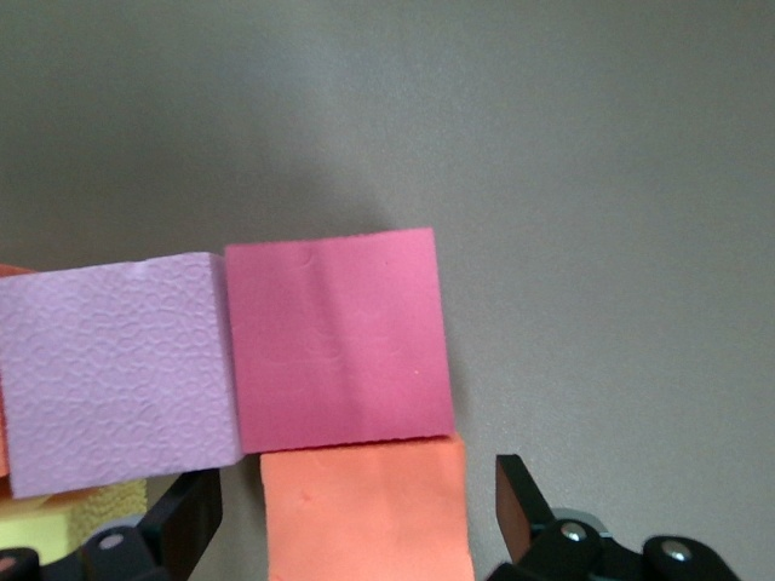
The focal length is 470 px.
> In the image, which direction should the lilac block seen at x=116, y=389 be nudged to increase its distance from the crimson block seen at x=334, y=339, right or left?
left
> Poking the crimson block seen at x=334, y=339 so it drifts away from the lilac block seen at x=116, y=389: right or left side, as the camera sees it?
left
> After turning the picture upside down, would the orange block seen at x=363, y=492 end up nearer the bottom edge than the lilac block seen at x=116, y=389?
no
